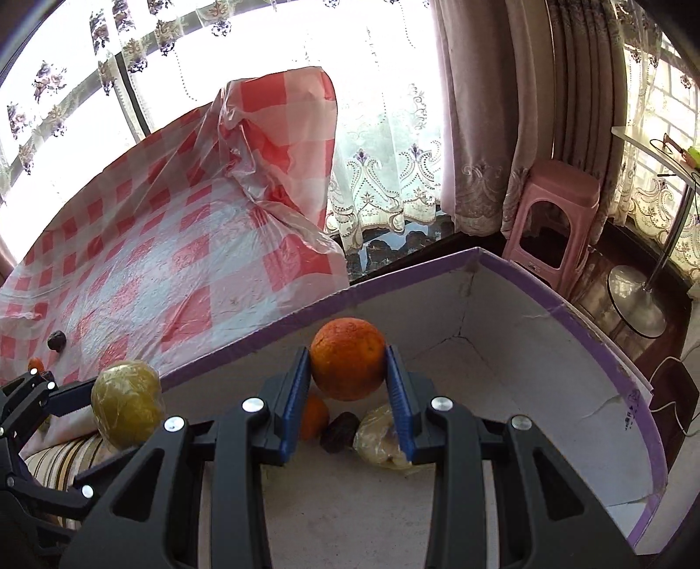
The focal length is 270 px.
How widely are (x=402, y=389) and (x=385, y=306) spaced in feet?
0.36

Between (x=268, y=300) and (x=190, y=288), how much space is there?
10.0 centimetres

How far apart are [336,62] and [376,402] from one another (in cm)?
84.4

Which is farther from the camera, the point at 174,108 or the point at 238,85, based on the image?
the point at 174,108

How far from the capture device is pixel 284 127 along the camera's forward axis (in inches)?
11.11

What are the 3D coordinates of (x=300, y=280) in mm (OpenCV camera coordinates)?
(-36, -6, 197)

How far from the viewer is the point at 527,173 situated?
715 millimetres

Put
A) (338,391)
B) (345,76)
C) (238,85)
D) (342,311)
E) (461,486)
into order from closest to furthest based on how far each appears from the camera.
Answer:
(461,486) < (338,391) < (342,311) < (238,85) < (345,76)

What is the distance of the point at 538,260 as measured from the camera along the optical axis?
835mm

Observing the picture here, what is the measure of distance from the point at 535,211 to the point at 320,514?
1235 millimetres

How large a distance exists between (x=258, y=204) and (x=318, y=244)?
4.10 inches

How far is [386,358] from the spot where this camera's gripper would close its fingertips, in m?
0.02

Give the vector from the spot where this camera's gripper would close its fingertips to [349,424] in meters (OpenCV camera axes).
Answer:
(-0.001, 0.073, 0.068)

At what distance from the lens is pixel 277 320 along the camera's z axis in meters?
0.17

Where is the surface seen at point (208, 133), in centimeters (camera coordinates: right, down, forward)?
(-28.7, -31.6, 43.2)

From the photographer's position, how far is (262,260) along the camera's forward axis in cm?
23.2

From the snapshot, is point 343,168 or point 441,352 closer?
point 441,352

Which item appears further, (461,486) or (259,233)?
(259,233)

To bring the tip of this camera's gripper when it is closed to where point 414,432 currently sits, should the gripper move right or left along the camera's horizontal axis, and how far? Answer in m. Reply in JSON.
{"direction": "right", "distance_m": 0.018}

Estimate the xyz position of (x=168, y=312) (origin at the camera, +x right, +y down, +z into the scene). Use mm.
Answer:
(-171, 23, 214)

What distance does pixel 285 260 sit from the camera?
0.717ft

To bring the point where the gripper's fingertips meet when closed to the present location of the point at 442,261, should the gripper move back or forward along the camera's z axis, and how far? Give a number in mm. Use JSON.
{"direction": "forward", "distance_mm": 54}

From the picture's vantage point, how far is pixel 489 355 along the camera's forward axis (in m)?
0.22

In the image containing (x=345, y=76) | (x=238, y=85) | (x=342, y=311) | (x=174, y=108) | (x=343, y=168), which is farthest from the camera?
(x=343, y=168)

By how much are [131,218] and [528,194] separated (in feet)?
3.89

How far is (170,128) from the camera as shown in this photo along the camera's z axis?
46.5 centimetres

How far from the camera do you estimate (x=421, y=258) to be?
1125mm
